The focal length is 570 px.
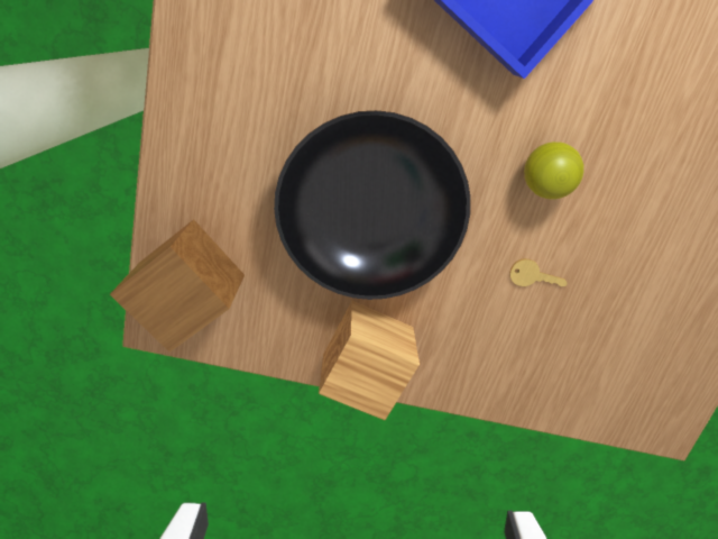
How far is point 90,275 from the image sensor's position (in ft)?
4.684

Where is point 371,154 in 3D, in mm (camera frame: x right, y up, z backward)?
(9, 83, -412)

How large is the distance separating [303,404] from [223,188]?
123.6cm

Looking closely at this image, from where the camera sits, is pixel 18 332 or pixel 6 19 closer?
pixel 6 19

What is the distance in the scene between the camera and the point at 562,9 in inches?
14.68

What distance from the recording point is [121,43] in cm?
121.2

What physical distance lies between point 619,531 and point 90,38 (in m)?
1.975

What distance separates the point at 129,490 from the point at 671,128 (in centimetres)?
175.9

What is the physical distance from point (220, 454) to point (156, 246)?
1.349 m

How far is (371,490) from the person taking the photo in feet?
5.591

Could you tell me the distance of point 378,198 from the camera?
16.73 inches

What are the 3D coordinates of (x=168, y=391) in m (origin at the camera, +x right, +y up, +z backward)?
(-0.522, -0.334, -1.565)

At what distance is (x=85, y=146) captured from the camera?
129.9cm

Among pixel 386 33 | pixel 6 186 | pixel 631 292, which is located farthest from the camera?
pixel 6 186

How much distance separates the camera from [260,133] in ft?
1.346

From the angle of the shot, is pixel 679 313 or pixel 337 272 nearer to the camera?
pixel 337 272

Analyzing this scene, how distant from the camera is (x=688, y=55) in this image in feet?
1.275
